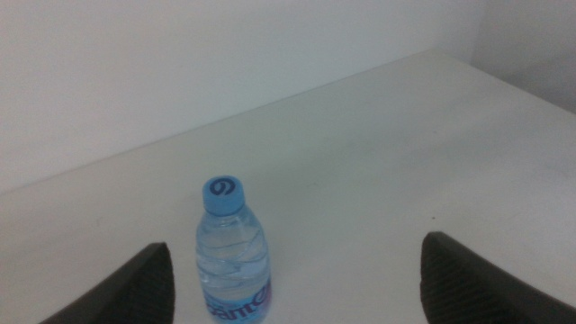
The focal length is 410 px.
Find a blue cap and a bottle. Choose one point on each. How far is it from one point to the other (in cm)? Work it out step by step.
Blue cap: at (222, 192), depth: about 31.4 cm
Bottle: at (232, 260), depth: about 32.4 cm
Offset in the image plane: about 5.5 cm
Depth offset = 32.4 - 31.4 = 1.0 cm
Distance = sqrt(offset in the image plane^2 + depth offset^2) = sqrt(5.5^2 + 1.0^2) = 5.6 cm
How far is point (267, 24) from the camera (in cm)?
62.9
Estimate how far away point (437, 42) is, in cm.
88.0
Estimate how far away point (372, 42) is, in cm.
77.1
